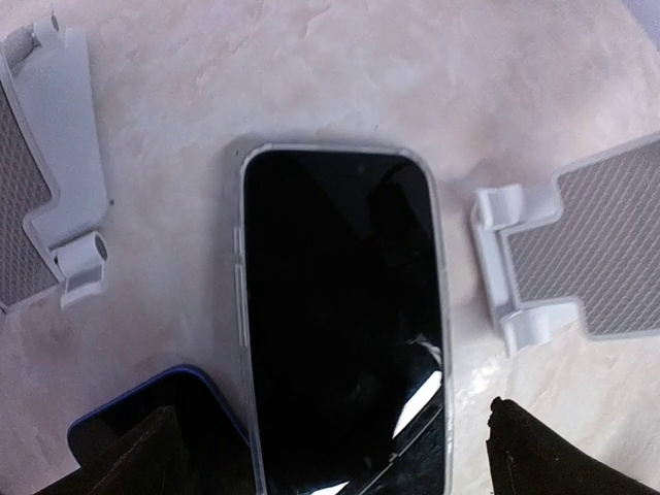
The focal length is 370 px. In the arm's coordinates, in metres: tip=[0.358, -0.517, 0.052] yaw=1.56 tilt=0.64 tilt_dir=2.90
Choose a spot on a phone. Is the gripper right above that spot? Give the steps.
Phone: pixel (344, 329)
Going straight down, the gripper lands at: (324, 408)
Error right in the image ≈ 0.007 m
Error up in the image ≈ 0.027 m
Image right, in the arm's axes = (cos(yaw), sin(yaw)) = (cos(1.56), sin(1.56)) = (0.011, 1.000)
Image up, in the arm's axes = (-sin(yaw), cos(yaw)) = (-1.000, 0.011)
Move = error right × image right + error up × image up = 0.007 × (0.011, 1.000) + 0.027 × (-1.000, 0.011) = (-0.027, 0.007) m
Target = tip + move = (0.358, -0.517) + (-0.027, 0.007) = (0.331, -0.510) m
Length of the move = √((-0.027)² + 0.007²) = 0.028 m
Lined up (within 0.02 m)? 0.028 ≥ 0.02, so no
